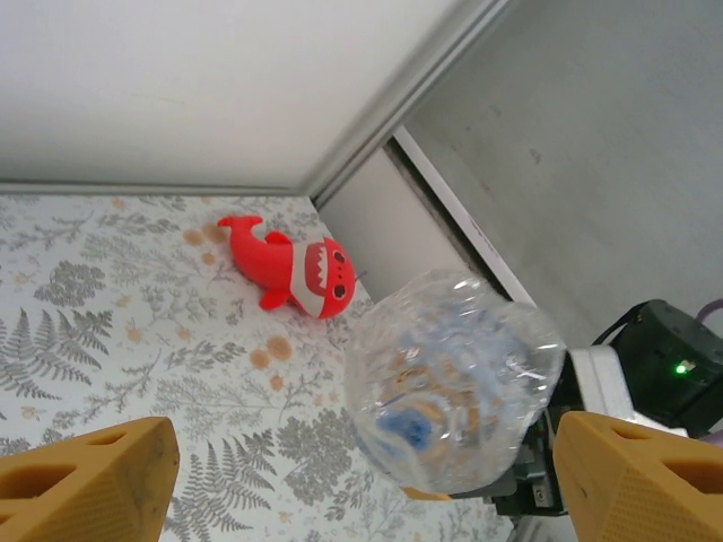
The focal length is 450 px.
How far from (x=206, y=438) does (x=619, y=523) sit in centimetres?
48.3

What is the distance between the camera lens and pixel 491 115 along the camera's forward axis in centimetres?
77.8

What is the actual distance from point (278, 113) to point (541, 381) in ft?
2.143

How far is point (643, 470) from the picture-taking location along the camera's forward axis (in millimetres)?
66

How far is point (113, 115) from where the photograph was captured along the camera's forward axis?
21.64 inches

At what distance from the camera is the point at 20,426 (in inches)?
15.16

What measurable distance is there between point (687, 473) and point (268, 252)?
605mm

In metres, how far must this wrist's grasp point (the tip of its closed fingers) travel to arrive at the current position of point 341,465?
0.534

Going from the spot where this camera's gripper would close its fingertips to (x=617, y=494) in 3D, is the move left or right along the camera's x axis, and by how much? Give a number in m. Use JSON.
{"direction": "right", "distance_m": 0.041}

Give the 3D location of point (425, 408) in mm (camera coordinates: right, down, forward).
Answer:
(25, 51, 164)

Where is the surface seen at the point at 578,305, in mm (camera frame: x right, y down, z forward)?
(372, 57, 741)

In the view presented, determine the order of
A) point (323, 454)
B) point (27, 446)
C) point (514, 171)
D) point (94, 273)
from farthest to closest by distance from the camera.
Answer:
point (514, 171)
point (323, 454)
point (94, 273)
point (27, 446)

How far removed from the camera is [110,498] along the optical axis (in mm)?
71

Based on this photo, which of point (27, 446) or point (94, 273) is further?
point (94, 273)

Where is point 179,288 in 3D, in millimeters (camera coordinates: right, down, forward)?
(-230, 22, 574)

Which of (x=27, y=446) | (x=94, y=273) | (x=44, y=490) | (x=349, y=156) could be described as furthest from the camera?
(x=349, y=156)

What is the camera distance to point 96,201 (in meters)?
0.567

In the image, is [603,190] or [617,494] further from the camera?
[603,190]

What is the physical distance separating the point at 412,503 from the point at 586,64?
70.8cm

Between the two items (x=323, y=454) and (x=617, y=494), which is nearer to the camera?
(x=617, y=494)

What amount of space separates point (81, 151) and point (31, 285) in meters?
0.202

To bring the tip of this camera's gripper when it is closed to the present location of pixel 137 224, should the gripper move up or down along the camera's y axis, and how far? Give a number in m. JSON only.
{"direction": "up", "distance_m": 0.098}

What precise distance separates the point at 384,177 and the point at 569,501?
0.883 meters

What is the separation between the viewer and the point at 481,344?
16.8 centimetres

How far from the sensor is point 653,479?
6.4 centimetres

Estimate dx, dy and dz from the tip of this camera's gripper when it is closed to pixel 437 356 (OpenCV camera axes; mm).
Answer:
(28, -3, 73)

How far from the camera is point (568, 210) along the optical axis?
0.729 metres
